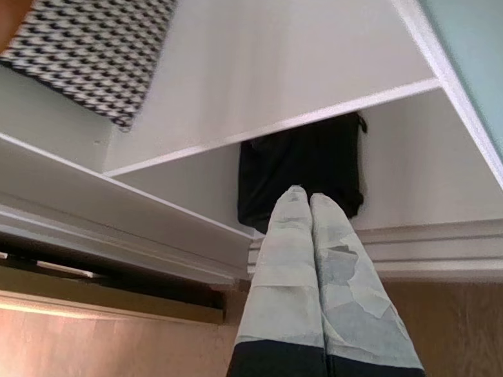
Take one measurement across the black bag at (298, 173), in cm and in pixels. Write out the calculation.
Physical size ≈ 30.7 cm
Endpoints: (238, 185), (357, 163)
Size in pixels = √((357 − 238)² + (185 − 163)²) = 121 px
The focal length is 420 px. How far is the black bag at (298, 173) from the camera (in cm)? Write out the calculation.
Depth = focal length × physical size ÷ size in pixels = 420 × 30.7 ÷ 121 = 106.6 cm
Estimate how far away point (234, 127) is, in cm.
58.3
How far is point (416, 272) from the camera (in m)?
0.86
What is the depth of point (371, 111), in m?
1.00
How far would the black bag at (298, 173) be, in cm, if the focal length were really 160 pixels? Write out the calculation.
Depth = focal length × physical size ÷ size in pixels = 160 × 30.7 ÷ 121 = 40.6 cm
